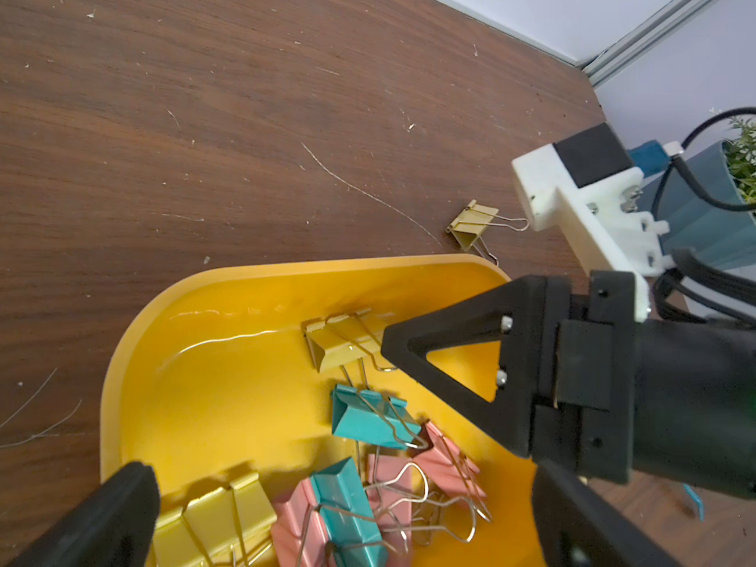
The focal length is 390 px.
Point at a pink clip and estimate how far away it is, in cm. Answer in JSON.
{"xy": [290, 507], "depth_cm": 19.0}
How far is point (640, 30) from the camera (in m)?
0.610
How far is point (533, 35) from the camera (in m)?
0.592
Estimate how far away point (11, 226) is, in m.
0.195
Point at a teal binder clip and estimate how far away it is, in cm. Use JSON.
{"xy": [371, 417], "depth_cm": 22.8}
